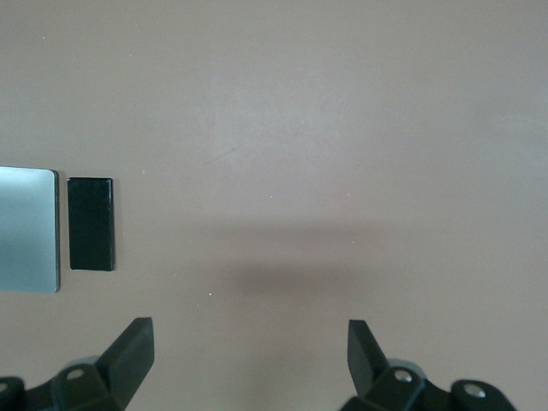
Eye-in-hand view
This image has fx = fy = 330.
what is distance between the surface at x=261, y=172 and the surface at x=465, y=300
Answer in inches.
16.2in.

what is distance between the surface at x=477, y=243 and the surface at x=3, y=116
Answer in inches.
32.0in.

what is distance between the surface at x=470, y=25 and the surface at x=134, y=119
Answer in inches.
21.8in.

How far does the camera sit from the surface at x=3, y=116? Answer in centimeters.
53.7cm.

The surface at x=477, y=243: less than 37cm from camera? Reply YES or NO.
NO.

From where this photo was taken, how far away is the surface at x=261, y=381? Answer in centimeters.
58.5cm.

